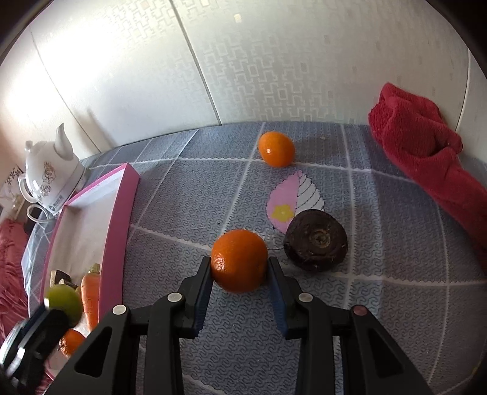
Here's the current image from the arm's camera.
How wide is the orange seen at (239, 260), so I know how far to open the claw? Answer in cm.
About 3.5 cm.

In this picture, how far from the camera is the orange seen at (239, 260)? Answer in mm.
About 106 mm.

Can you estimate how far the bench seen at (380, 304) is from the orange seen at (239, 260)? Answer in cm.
About 10.3 cm.

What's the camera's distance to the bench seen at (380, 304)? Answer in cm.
About 8.8 cm.

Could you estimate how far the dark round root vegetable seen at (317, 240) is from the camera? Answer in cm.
About 10.8 cm.

